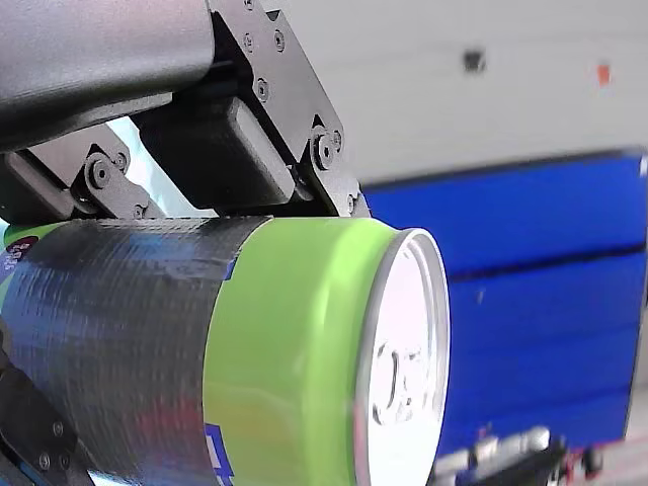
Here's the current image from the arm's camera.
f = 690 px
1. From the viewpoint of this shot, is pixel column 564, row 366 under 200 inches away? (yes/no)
Yes.
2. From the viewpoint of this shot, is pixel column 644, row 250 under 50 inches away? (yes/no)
No.
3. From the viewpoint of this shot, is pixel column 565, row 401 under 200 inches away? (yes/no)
Yes.
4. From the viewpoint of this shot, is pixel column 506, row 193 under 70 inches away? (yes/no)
No.
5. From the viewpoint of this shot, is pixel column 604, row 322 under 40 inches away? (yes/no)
No.
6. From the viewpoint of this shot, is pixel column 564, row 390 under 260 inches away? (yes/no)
Yes.
